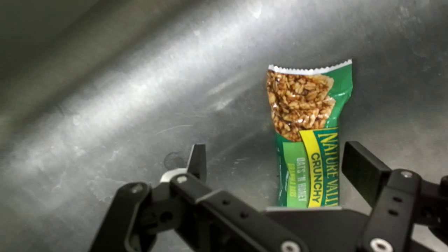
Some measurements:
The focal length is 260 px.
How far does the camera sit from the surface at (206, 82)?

17.8 cm

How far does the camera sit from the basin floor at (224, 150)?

19.4 cm

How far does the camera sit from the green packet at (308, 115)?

15.7 cm

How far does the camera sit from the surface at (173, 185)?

10.9 cm

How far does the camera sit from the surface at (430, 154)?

17.3 cm

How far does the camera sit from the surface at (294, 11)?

15.6 cm

